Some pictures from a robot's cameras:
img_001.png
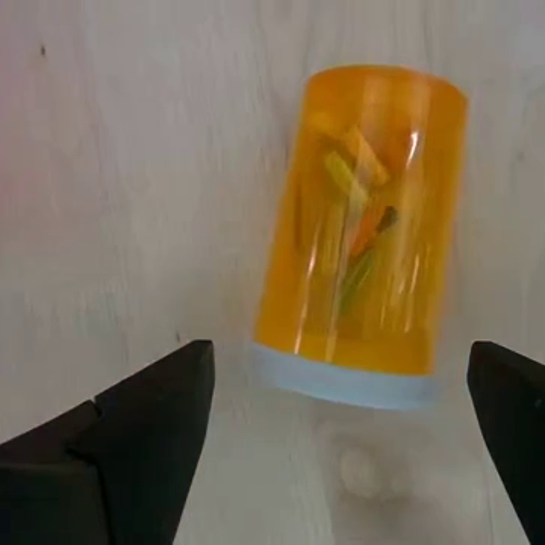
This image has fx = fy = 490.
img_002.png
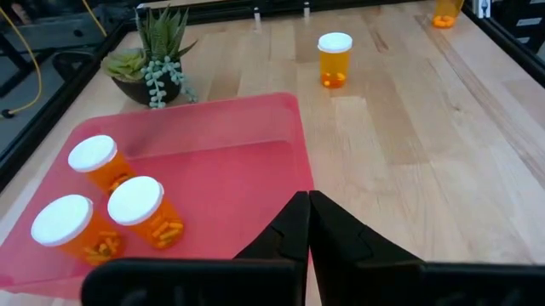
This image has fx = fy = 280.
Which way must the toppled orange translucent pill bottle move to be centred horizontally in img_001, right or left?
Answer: left
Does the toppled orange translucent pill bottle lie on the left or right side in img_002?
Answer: left
